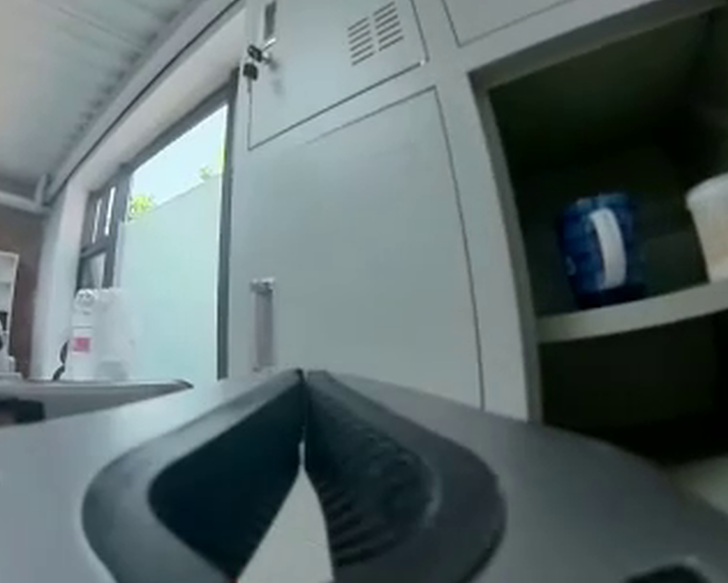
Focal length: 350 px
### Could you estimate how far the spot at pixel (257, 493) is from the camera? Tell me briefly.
Somewhere near 9.6 cm.

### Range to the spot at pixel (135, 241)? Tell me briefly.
Around 228.6 cm.

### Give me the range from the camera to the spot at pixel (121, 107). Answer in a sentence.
It's roughly 190.3 cm from the lens.

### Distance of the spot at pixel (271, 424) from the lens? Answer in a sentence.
The spot at pixel (271, 424) sits about 10.5 cm away.

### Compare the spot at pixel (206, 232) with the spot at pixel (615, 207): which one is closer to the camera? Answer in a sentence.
The spot at pixel (615, 207) is nearer.

